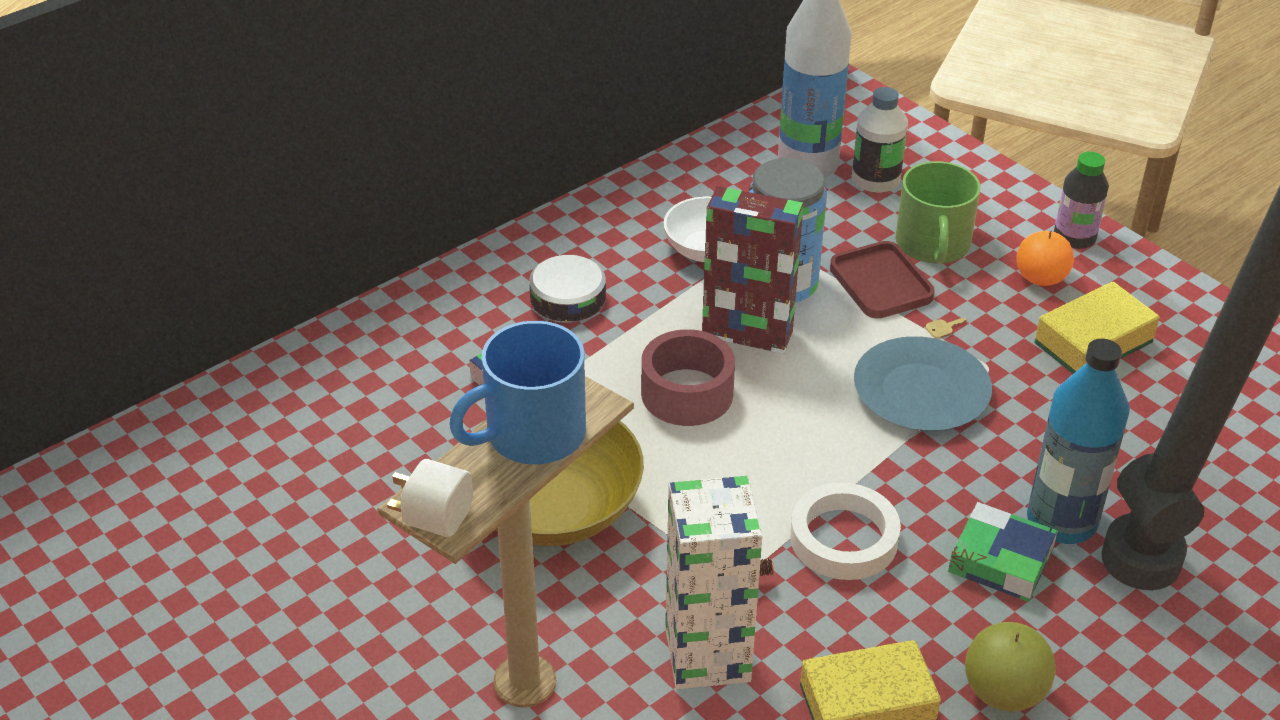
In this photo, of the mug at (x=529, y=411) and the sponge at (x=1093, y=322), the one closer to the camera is the mug.
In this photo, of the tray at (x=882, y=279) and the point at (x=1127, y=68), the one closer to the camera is the tray at (x=882, y=279).
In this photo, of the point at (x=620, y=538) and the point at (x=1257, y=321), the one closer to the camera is the point at (x=1257, y=321).
